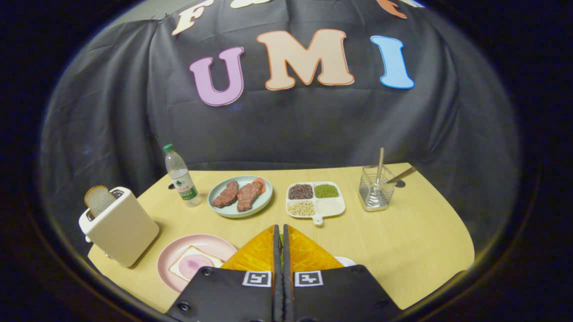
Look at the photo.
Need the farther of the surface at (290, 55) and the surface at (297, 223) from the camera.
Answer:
the surface at (290, 55)
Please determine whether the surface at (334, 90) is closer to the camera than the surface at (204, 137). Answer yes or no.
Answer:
yes
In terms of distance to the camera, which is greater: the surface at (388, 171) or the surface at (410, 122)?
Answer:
the surface at (410, 122)
